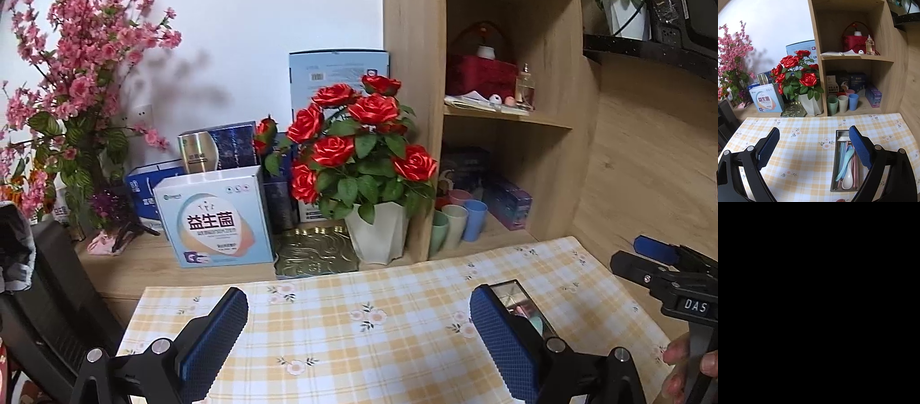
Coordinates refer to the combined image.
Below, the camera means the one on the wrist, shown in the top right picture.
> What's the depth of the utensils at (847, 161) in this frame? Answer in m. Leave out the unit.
0.294
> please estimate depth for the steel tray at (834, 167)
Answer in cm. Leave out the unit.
27.5
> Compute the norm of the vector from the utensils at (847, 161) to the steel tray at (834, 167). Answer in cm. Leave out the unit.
5.4
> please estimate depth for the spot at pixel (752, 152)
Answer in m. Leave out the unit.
0.059
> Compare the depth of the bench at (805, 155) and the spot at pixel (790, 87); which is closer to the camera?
bench at (805, 155)
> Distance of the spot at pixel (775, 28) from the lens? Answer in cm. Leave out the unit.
63.3
